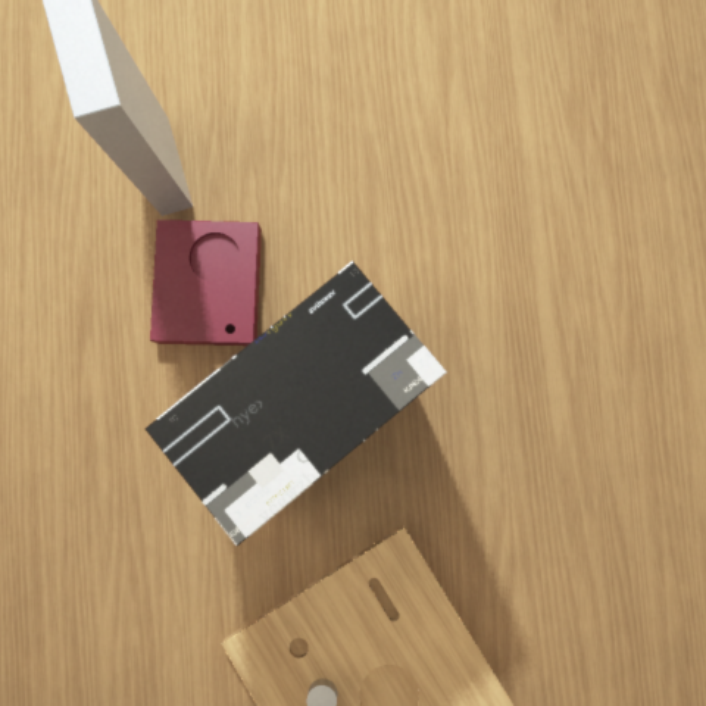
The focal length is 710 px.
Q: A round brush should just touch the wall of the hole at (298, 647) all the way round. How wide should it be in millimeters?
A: 15 mm
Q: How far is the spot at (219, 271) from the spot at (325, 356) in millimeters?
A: 221 mm
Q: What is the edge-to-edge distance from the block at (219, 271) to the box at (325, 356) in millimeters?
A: 31 mm
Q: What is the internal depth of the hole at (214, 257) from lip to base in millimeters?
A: 6 mm
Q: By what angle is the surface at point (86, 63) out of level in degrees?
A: 0 deg
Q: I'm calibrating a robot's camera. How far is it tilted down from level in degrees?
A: 84 deg
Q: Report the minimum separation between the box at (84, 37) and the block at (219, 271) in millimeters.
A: 9 mm
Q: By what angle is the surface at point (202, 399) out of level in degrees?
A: 0 deg
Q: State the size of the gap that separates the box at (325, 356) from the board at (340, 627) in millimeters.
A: 65 mm
